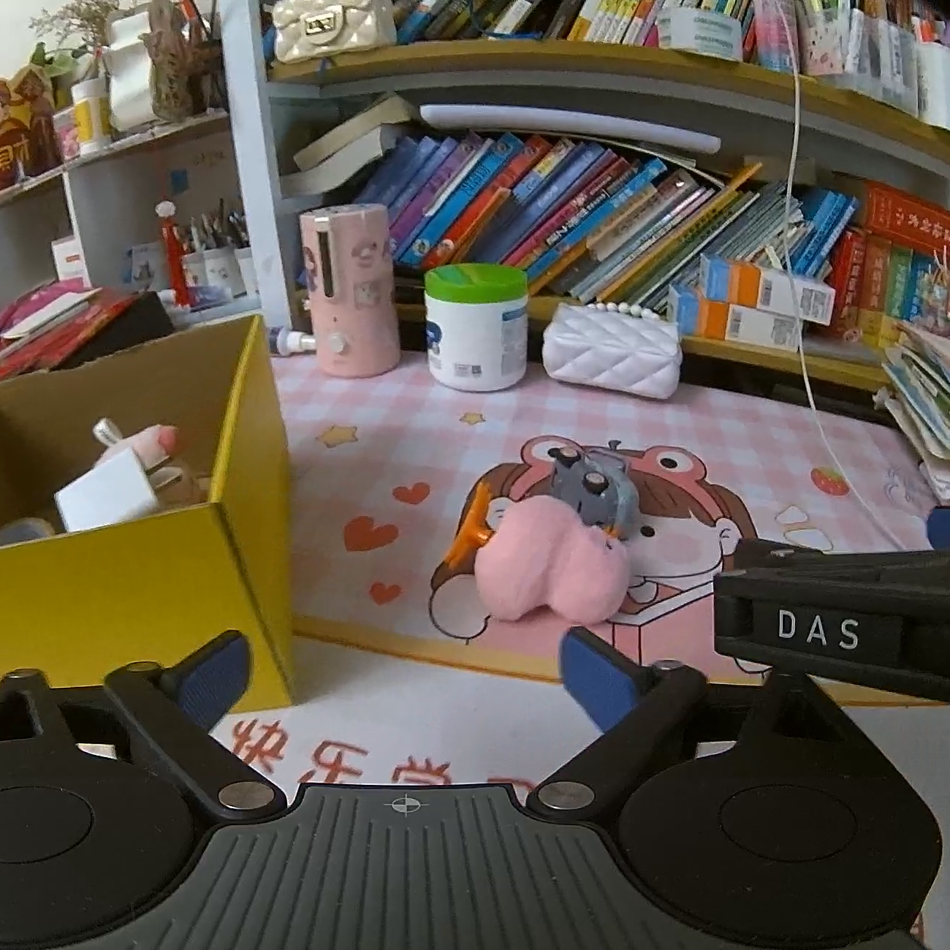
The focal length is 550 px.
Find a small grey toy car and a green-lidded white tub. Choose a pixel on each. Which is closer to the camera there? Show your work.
Small grey toy car: pixel (597, 494), depth: about 29.0 cm
Green-lidded white tub: pixel (476, 329), depth: about 43.4 cm
Compare the depths: 29.0 < 43.4
Closer to the camera: small grey toy car
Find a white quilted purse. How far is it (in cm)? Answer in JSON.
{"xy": [612, 351], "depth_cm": 42.4}
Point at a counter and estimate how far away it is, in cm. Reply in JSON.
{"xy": [736, 439], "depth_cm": 39.4}
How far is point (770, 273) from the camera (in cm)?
41.3
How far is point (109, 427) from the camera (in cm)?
29.7
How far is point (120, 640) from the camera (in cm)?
19.2
